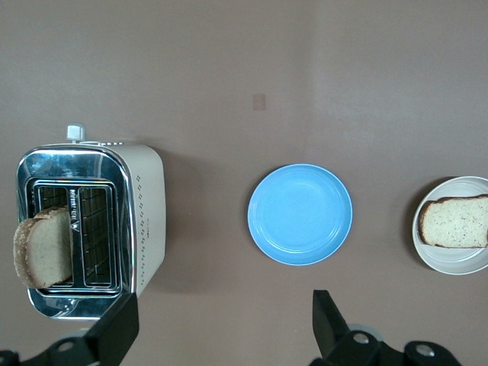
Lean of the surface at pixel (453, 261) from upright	71 deg
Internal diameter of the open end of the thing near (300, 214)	18.5 centimetres
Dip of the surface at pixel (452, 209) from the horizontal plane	3 deg
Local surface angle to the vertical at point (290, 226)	89 deg
